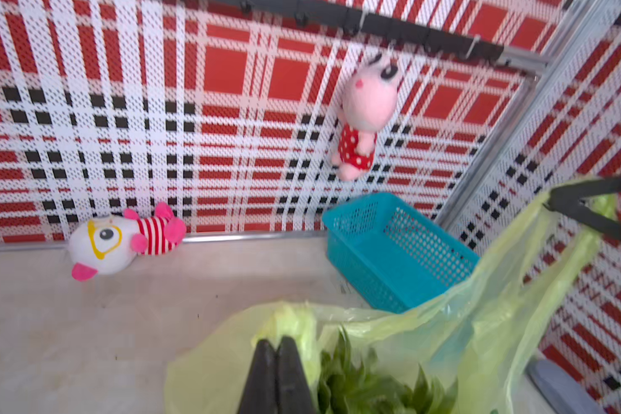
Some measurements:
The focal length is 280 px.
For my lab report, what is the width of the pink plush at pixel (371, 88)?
8.0 cm
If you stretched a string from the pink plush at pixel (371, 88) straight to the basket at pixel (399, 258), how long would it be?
42.6 cm
